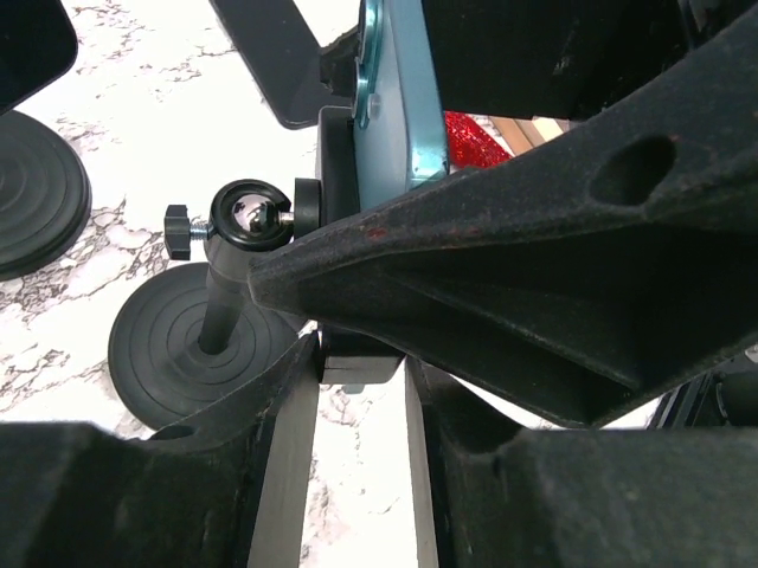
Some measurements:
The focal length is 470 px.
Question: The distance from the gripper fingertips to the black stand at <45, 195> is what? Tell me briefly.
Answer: Close to 241 millimetres.

